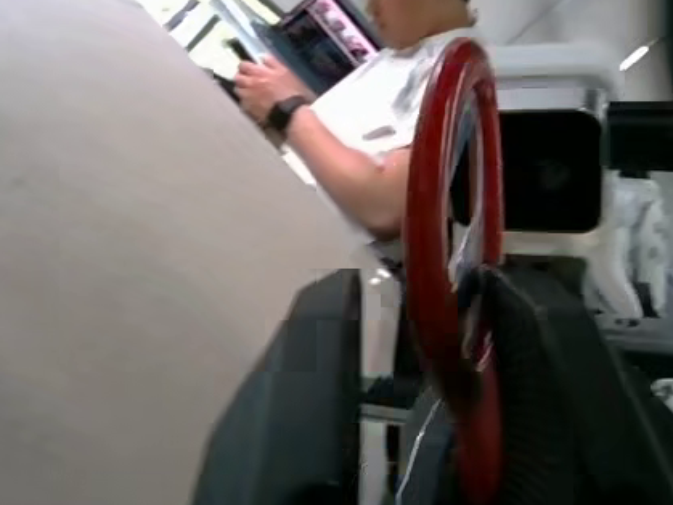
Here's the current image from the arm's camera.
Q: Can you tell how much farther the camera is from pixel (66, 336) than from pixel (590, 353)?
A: Approximately 16.1 centimeters.
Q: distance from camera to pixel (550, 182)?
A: It's roughly 16.1 centimeters from the lens.
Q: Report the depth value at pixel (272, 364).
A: Estimated at 7.2 centimeters.
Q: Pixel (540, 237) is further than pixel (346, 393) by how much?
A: Around 10.4 centimeters, I think.
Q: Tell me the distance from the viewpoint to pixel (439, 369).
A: Around 8.4 centimeters.
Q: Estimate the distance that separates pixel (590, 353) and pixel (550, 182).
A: ~10.0 centimeters
